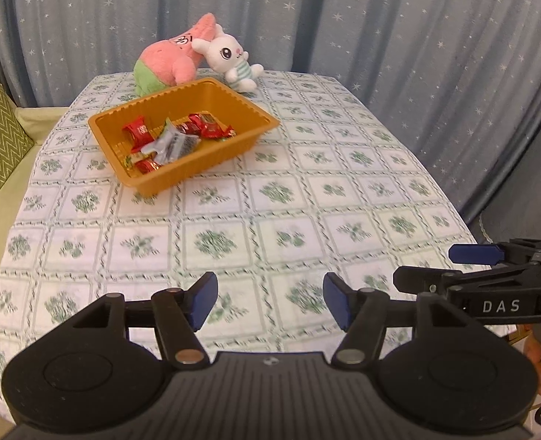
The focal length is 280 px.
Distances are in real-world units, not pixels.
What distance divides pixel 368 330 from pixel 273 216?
325 mm

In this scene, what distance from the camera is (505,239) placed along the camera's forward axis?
918 mm

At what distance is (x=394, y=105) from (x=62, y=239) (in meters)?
1.105

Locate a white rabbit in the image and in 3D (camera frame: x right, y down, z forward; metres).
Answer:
(230, 58), at (-0.093, -0.371, 0.552)

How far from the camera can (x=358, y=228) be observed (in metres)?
0.406

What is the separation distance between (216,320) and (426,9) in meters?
1.063

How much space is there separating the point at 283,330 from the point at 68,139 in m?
0.527

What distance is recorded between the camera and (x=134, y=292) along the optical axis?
0.286 metres

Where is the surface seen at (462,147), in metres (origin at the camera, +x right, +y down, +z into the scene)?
(0.921, -0.337, 1.053)

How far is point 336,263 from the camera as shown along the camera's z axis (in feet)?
1.175

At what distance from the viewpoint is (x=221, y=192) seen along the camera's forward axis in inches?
16.16

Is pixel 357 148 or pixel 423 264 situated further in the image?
pixel 357 148

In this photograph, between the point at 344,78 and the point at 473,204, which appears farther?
the point at 473,204

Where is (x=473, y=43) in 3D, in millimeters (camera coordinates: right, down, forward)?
(798, -679, 682)

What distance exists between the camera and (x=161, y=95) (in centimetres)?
45.2

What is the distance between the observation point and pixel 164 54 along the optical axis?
486 millimetres

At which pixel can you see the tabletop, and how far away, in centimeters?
(315, 206), 42.1 centimeters

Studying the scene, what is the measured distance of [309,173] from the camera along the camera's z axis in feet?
1.541

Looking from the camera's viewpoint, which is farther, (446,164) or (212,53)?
(446,164)
